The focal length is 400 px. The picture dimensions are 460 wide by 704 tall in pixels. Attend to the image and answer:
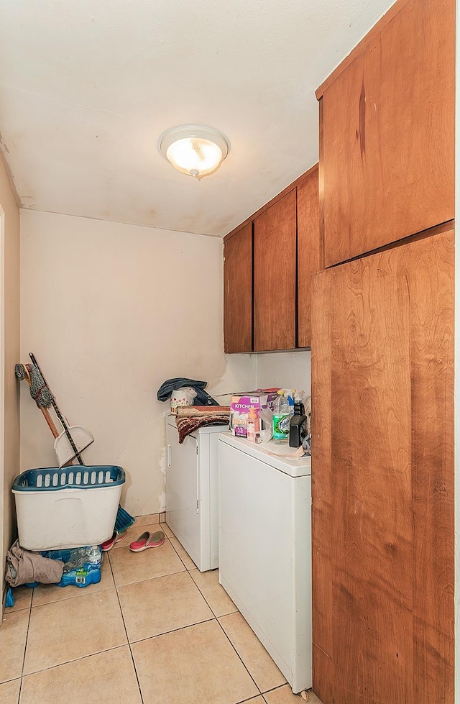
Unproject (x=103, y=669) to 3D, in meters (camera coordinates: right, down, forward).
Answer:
(-0.53, 1.32, 1.66)

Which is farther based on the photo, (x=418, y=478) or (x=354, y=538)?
(x=354, y=538)

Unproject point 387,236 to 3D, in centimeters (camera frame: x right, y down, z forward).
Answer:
(49, -36, 124)

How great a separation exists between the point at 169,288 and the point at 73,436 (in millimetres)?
1333

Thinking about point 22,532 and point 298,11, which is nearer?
point 298,11

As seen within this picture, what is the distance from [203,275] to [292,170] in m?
1.30

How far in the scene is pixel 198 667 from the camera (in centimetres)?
166

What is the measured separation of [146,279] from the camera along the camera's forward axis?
313 centimetres

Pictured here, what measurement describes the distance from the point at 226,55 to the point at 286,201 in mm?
1139

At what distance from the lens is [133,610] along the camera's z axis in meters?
2.05

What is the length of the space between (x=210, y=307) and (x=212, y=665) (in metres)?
2.39

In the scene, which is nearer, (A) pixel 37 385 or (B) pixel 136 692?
(B) pixel 136 692

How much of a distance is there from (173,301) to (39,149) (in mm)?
1454

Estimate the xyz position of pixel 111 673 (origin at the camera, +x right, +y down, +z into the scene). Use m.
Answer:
(-0.49, 1.31, 1.63)

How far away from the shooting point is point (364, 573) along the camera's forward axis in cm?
124

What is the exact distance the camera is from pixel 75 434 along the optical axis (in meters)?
2.81

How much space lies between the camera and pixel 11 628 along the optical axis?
1925mm

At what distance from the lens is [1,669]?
1.66 meters

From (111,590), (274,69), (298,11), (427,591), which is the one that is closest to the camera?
(427,591)

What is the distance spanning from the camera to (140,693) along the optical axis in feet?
5.03

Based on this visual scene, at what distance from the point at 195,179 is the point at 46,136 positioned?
2.64 feet

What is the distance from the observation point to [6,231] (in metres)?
2.18

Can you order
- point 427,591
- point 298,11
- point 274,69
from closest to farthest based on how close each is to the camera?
1. point 427,591
2. point 298,11
3. point 274,69
